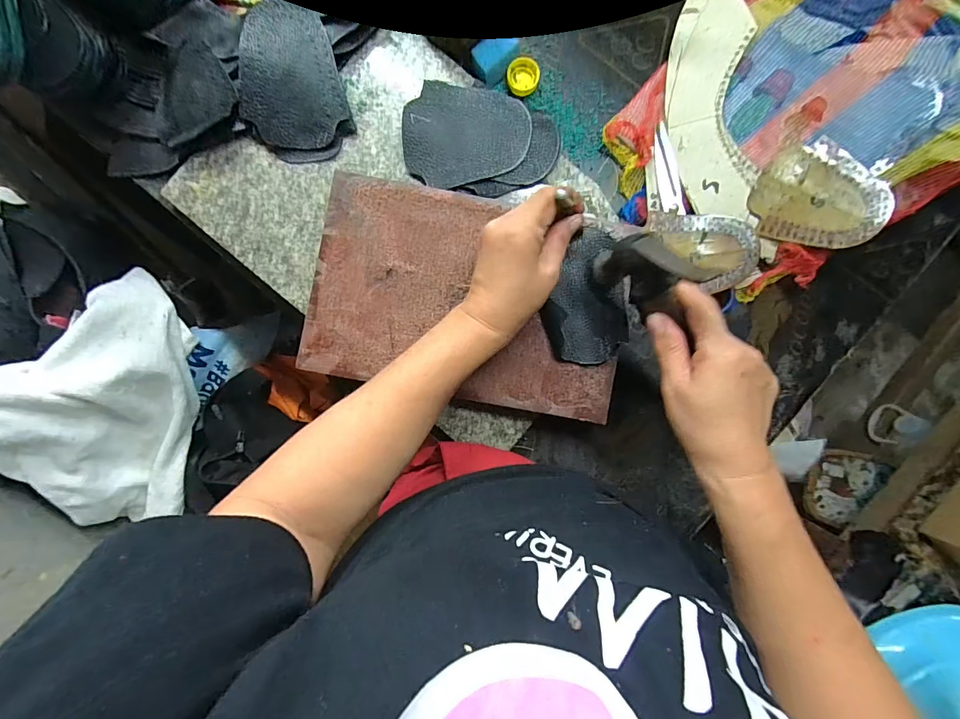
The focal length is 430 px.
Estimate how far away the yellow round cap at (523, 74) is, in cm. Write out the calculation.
Edge pixels: (523, 56), (523, 98)
Actual size: about 4.1 cm
Size in pixels = 98 - 56 = 42 px
Depth = focal length * actual size / size in pixels = 430 * 4.1 / 42 = 42.0 cm
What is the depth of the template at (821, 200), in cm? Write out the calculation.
Edge pixels: (746, 203), (895, 202)
Actual size: about 13.1 cm
Size in pixels = sqrt((895 - 746)^2 + (203 - 202)^2) = 149 px
Depth = focal length * actual size / size in pixels = 430 * 13.1 / 149 = 37.8 cm
